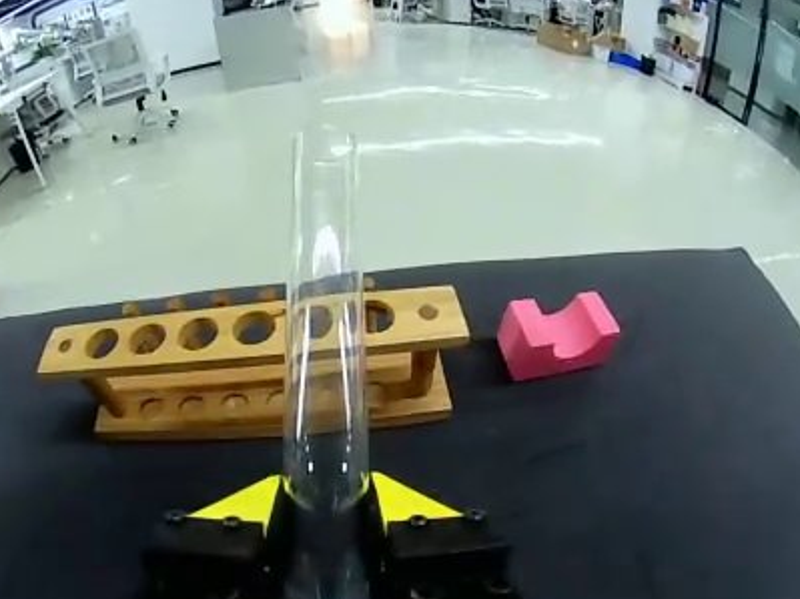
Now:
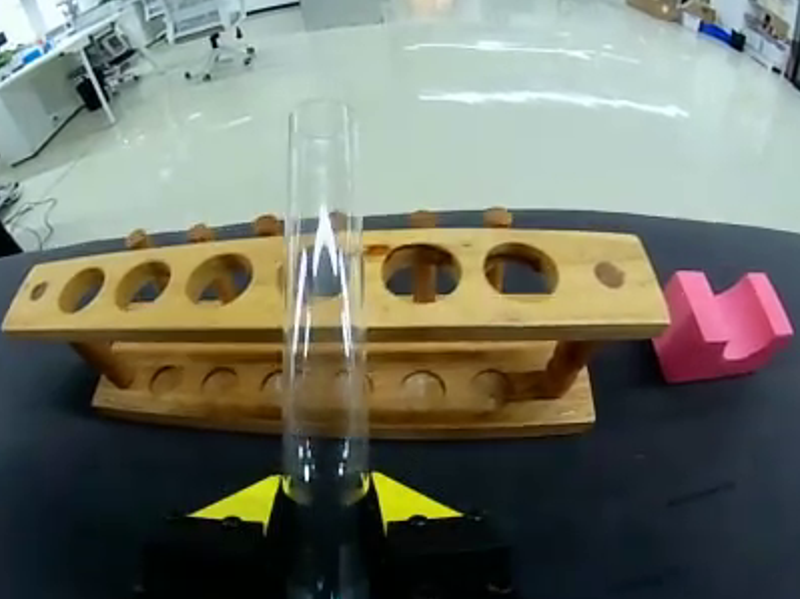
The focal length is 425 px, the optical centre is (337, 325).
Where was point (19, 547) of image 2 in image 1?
[39, 550]
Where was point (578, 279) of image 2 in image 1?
[407, 316]
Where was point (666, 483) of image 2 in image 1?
[518, 448]
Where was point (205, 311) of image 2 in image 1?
[193, 352]
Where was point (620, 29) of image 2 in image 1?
[531, 67]
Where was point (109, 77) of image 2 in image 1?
[39, 138]
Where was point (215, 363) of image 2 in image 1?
[187, 393]
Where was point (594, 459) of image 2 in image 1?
[457, 435]
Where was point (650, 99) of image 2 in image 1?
[559, 133]
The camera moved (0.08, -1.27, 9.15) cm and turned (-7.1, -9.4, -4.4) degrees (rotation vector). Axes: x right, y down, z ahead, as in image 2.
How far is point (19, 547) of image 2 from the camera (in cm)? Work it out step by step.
Same point in image 1: (39, 550)
Lens distortion: too large to triangulate
Estimated depth ≈ 15.9 cm
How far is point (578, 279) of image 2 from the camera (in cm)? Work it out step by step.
Same point in image 1: (407, 316)
Lens distortion: too large to triangulate
Estimated depth ≈ 10.6 cm
